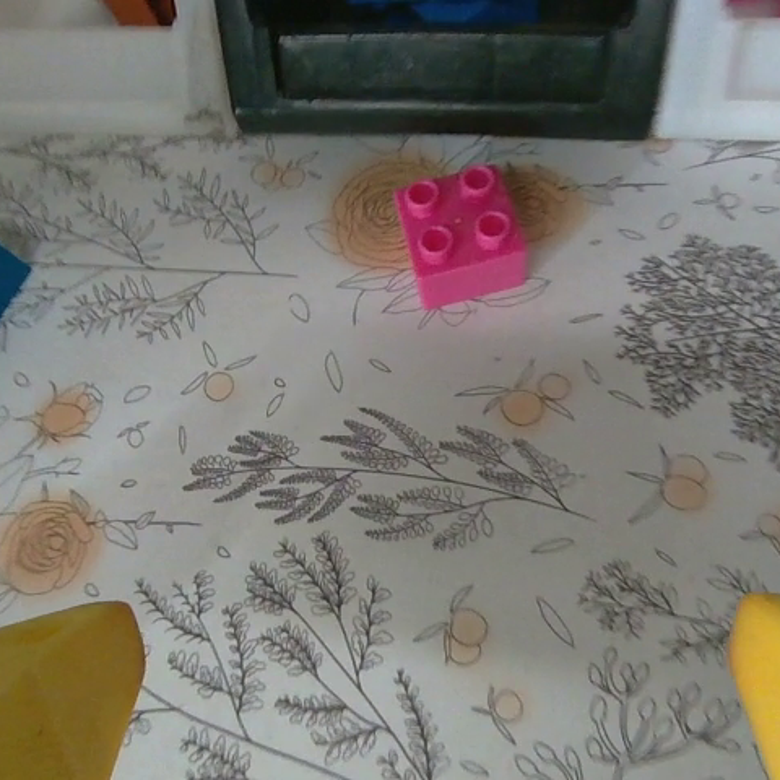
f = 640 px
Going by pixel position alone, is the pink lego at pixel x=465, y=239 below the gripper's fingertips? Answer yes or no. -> no
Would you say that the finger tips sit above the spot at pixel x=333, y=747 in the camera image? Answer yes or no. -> yes
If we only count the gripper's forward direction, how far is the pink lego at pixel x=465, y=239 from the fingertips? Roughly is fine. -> 11cm
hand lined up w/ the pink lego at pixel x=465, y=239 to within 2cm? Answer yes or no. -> no
